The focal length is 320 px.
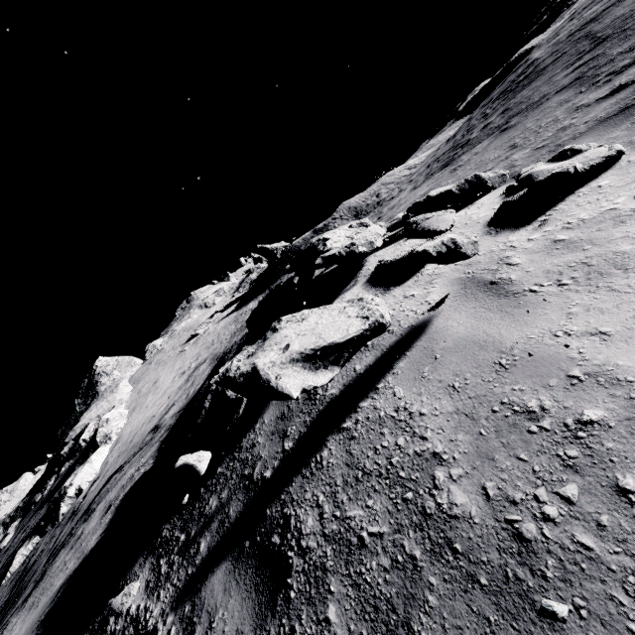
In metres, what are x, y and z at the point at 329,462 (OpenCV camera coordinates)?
(0.11, 1.31, 2.86)

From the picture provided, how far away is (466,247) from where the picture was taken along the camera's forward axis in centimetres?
318

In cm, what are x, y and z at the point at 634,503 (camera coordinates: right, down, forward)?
(138, 81, 138)

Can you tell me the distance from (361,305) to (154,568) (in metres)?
3.95

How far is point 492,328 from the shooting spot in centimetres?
260

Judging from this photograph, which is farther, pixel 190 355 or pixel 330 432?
pixel 190 355

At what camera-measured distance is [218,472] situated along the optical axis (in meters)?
4.21

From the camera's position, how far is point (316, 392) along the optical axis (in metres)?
3.85

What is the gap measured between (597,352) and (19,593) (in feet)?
77.1

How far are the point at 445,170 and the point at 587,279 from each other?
10.5 metres

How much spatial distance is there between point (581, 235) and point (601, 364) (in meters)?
1.66

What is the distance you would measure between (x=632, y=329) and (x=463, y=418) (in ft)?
3.63

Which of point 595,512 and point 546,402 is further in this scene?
point 546,402

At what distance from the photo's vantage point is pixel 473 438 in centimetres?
207

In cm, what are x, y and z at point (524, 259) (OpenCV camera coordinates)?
(204, -57, 313)

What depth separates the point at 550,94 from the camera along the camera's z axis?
8016 mm

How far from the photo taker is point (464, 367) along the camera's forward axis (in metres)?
2.52

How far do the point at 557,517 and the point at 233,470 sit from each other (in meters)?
3.42

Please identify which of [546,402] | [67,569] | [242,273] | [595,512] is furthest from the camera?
[242,273]

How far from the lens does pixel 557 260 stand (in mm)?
2818

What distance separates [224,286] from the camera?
5750 centimetres

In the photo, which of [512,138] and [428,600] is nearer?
[428,600]

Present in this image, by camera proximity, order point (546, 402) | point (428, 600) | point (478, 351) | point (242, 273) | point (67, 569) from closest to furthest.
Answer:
point (428, 600) → point (546, 402) → point (478, 351) → point (67, 569) → point (242, 273)
